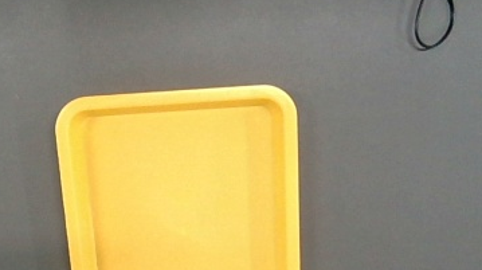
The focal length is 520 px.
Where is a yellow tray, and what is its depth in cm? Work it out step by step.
Location: (181, 177)
Opposite edges: (68, 237), (298, 223)
Span in pixels = sqrt((298 - 68)**2 + (237 - 223)**2) = 230 px
Actual span ~ 26.5 cm
Distance from the camera = focal length * actual span / span in pixels = 520 * 26.5 / 230 = 59.9 cm
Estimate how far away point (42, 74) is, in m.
0.591
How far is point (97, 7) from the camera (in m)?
0.575
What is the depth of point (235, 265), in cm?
63.3
